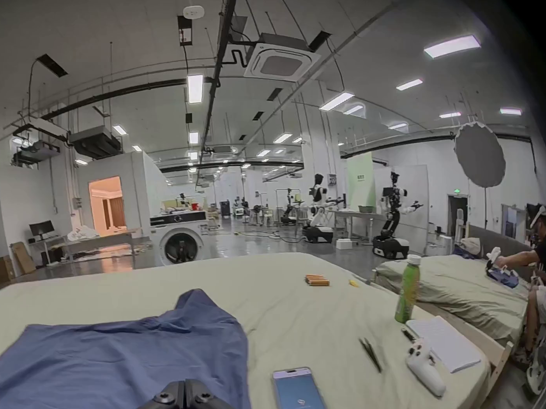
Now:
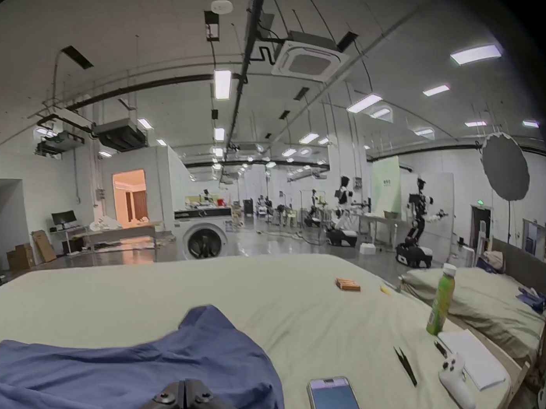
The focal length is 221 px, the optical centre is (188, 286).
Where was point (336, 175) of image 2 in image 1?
[310, 173]
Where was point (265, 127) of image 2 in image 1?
[239, 129]
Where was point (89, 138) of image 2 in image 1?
[64, 147]
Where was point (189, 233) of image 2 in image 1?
[165, 238]
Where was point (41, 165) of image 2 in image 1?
[18, 176]
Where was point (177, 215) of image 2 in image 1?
[152, 221]
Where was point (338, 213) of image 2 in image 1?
[313, 210]
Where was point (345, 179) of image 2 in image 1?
[319, 176]
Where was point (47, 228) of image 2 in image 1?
[25, 239]
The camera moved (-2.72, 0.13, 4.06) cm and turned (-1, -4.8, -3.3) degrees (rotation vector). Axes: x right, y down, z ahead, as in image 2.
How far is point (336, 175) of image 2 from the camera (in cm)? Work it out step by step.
In image 1: (310, 173)
Lens distortion: too large to triangulate
Estimated depth ≈ 544.2 cm
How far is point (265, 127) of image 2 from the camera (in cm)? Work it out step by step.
In image 1: (239, 129)
Lens distortion: too large to triangulate
Estimated depth ≈ 746.3 cm
